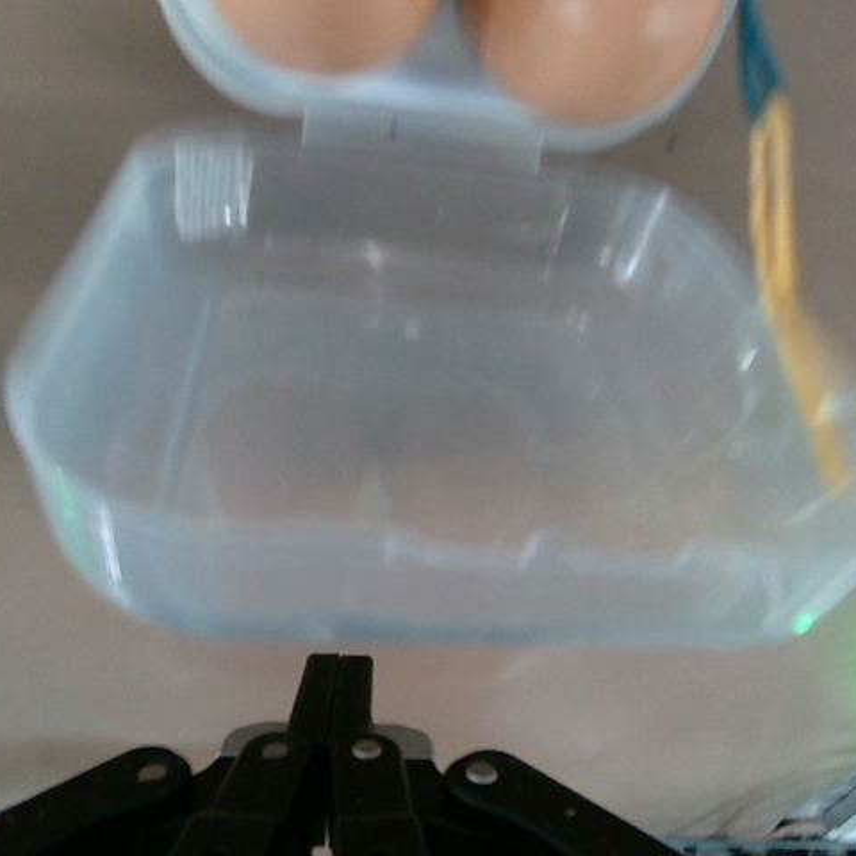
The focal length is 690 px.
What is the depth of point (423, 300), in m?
0.212
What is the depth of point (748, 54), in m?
0.161
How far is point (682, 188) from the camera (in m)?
0.186
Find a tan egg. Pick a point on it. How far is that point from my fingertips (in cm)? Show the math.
Where the fingertips would meet: at (340, 697), depth: about 16.4 cm
Tan egg: at (578, 61), depth: about 12.0 cm
Ahead = object depth - fingertip depth = 12.0 - 16.4 = -4.4 cm
Right of the fingertips: about 4.4 cm
Down from the fingertips: about -12.7 cm
Straight-line distance = sqrt(ahead^2 + right^2 + down^2) = sqrt((-4.4)^2 + 4.4^2 + (-12.7)^2) = 14.1 cm
